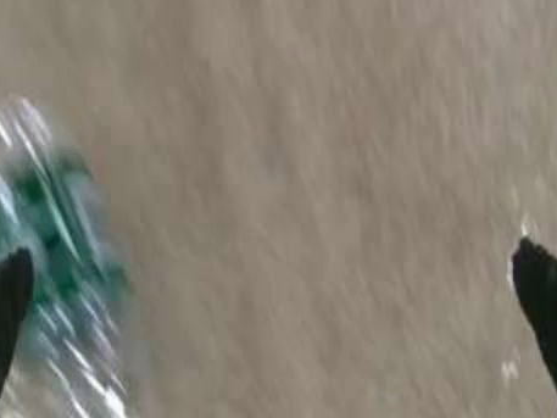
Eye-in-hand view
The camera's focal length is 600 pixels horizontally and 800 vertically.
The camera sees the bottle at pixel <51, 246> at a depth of 25.4 cm.
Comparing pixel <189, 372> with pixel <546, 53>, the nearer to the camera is pixel <189, 372>.
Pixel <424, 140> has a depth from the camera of 35.9 cm.
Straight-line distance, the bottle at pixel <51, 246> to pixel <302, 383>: 13.3 cm.
